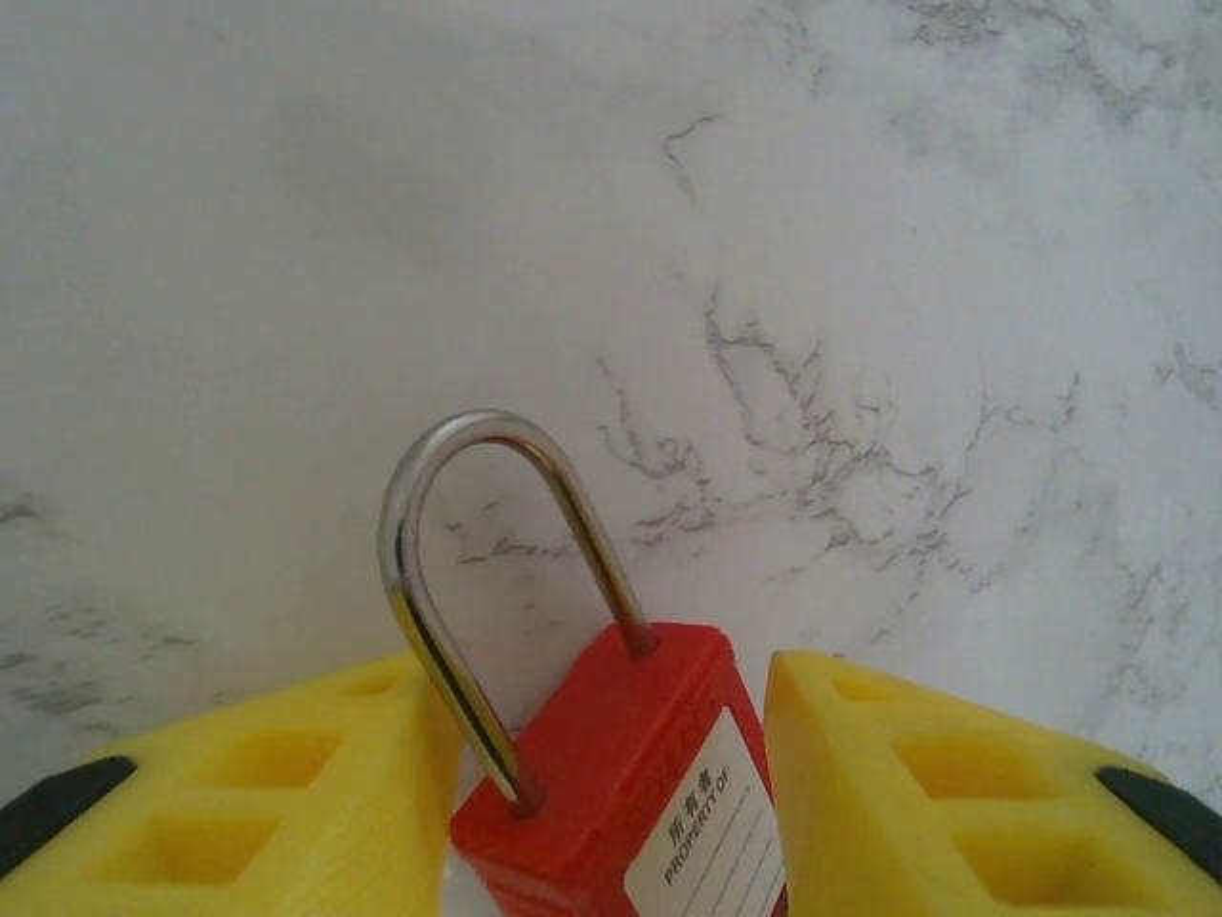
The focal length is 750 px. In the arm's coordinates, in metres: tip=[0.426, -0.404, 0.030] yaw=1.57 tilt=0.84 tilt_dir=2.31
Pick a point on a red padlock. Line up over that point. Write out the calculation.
Red padlock: pixel (631, 767)
Where the gripper would land: (616, 688)
Error right in the image: about -0.005 m
Error up in the image: about -0.006 m
Image right, in the arm's axes = (cos(yaw), sin(yaw)) = (cos(1.57), sin(1.57)) = (0.001, 1.000)
Image up, in the arm's axes = (-sin(yaw), cos(yaw)) = (-1.000, 0.001)
Move = error right * image right + error up * image up = -0.005 * (0.001, 1.000) + (-0.006) * (-1.000, 0.001) = (0.006, -0.005) m
Target = tip + move = (0.426, -0.404) + (0.006, -0.005) = (0.432, -0.409) m
Length of the move = sqrt(0.006^2 + (-0.005)^2) = 0.008 m
Lined up to begin with (within 0.02 m)? 0.008 < 0.02, so yes
